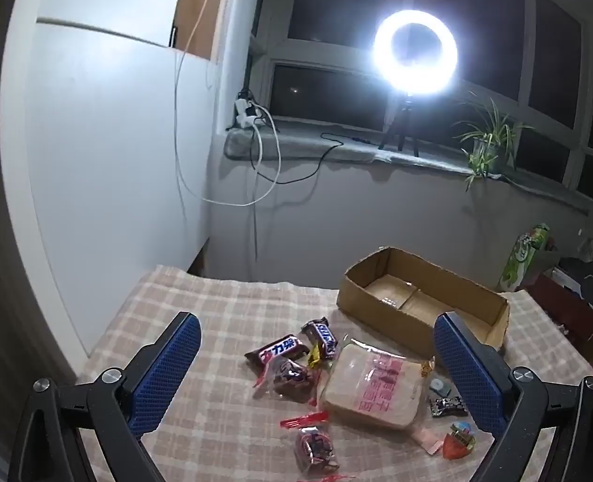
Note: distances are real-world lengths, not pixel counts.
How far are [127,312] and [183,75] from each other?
442mm

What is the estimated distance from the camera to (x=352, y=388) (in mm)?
268

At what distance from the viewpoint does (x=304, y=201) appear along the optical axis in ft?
2.713

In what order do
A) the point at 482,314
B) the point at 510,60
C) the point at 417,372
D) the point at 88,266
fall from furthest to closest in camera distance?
the point at 510,60 → the point at 482,314 → the point at 88,266 → the point at 417,372

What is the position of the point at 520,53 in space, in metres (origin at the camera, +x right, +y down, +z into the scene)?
(1.396, -1.187, 1.111)

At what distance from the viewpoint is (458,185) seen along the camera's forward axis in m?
0.786

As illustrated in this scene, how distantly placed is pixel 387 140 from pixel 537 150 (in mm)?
1471

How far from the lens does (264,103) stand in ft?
4.492

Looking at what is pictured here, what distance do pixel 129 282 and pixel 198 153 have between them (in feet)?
1.256

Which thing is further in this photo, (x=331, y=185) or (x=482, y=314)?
(x=331, y=185)

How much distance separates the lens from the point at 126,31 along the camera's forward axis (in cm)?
25.3

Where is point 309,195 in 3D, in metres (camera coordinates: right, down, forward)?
(0.038, -0.130, 0.820)

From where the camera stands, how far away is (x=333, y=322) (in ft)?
1.365

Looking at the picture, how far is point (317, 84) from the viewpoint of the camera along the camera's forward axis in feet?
4.454

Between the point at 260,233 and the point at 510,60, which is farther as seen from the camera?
the point at 510,60

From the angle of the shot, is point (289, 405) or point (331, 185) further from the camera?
point (331, 185)

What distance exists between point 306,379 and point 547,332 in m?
0.488

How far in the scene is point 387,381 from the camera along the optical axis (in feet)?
0.877

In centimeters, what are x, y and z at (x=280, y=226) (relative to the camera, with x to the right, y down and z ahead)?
(-4.9, -4.2, 86.3)

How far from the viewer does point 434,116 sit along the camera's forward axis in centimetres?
136.7

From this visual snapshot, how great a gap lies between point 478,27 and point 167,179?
1805mm

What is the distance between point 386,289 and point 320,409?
0.275 m

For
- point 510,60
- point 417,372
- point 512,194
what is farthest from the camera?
point 510,60
